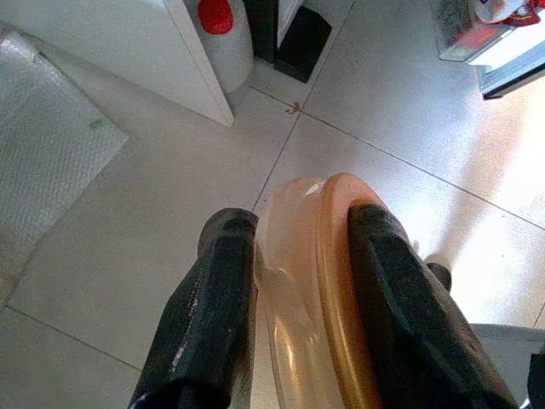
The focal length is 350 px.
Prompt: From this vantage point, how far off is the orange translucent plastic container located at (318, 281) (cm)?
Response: ~6.6 cm

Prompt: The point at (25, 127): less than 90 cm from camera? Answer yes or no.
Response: Yes

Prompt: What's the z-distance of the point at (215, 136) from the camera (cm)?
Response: ~69.9 cm

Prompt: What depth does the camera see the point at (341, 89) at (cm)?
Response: ~70.3 cm

